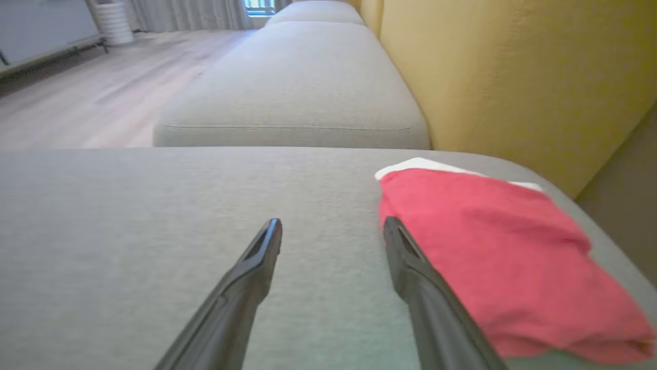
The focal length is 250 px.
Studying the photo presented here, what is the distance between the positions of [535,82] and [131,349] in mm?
531

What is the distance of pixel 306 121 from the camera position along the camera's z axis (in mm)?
463

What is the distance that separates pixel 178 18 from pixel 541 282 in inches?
161.84

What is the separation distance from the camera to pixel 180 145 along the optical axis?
18.55 inches

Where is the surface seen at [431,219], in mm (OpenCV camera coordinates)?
(68, 10, 168)

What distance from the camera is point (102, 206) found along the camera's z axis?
9.00 inches

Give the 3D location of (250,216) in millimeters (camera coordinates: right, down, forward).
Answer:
(-70, 10, 225)

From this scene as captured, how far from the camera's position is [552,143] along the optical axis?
410 millimetres

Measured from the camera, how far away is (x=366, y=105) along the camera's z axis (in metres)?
0.49

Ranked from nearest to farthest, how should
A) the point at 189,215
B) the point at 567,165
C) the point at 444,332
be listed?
the point at 444,332
the point at 189,215
the point at 567,165

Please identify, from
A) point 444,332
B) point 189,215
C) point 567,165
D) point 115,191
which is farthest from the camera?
point 567,165

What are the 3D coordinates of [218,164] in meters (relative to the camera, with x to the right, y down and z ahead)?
(-0.127, -0.047, 0.292)

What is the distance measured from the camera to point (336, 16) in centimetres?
142.6

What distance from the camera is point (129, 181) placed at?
261 millimetres

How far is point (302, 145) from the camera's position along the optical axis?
1.535ft

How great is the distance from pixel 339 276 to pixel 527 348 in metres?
0.12

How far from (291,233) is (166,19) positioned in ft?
13.28

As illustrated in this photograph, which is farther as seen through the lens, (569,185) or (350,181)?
(569,185)

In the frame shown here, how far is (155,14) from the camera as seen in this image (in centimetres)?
290.3

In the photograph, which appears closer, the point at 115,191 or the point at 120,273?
the point at 120,273

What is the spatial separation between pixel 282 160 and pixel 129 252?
0.577 ft

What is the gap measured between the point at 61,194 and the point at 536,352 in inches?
16.07

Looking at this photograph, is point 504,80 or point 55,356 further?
point 504,80
